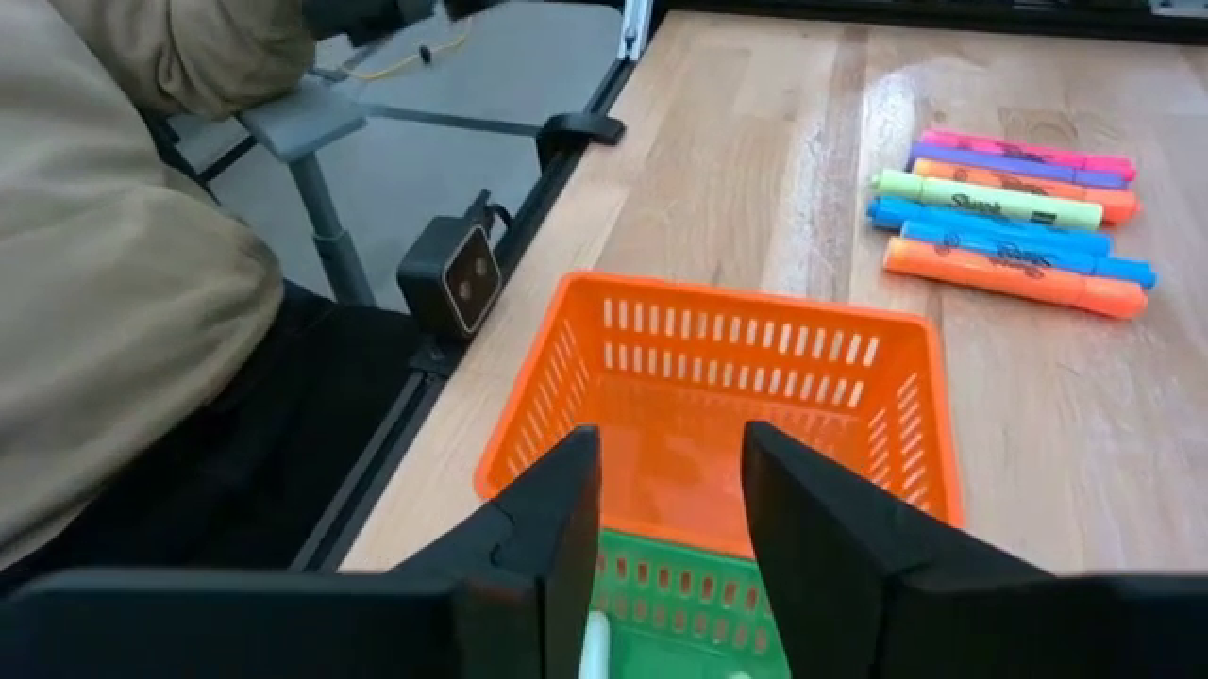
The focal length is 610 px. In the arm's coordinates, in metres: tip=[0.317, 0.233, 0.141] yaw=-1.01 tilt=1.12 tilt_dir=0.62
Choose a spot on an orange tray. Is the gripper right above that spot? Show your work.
Orange tray: at (718, 415)
Spot straight below the gripper: (680, 674)
Offset right in the picture ≈ 0.026 m
Offset up in the picture ≈ 0.107 m
Picture right, in the arm's axes = (cos(yaw), sin(yaw)) = (cos(-1.01), sin(-1.01)) = (0.532, -0.847)
Picture up, in the arm's axes = (-sin(yaw), cos(yaw)) = (0.847, 0.532)
Move = offset right × picture right + offset up × picture up = 0.026 × (0.532, -0.847) + 0.107 × (0.847, 0.532) = (0.104, 0.035) m
New position = tip + move = (0.317, 0.233) + (0.104, 0.035) = (0.421, 0.268) m
Distance to move = √(0.104² + 0.035²) = 0.110 m
Lined up (within 0.02 m)? 0.110 ≥ 0.02, so no
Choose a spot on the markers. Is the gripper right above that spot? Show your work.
Markers: at (1008, 208)
Spot straight below the gripper: (680, 674)
Offset right in the picture ≈ 0.201 m
Offset up in the picture ≈ 0.228 m
Picture right, in the arm's axes = (cos(yaw), sin(yaw)) = (cos(-1.01), sin(-1.01)) = (0.532, -0.847)
Picture up, in the arm's axes = (-sin(yaw), cos(yaw)) = (0.847, 0.532)
Move = offset right × picture right + offset up × picture up = 0.201 × (0.532, -0.847) + 0.228 × (0.847, 0.532) = (0.300, -0.049) m
New position = tip + move = (0.317, 0.233) + (0.300, -0.049) = (0.617, 0.184) m
Distance to move = √(0.300² + (-0.049)²) = 0.304 m
Lined up (within 0.02 m)? 0.304 ≥ 0.02, so no
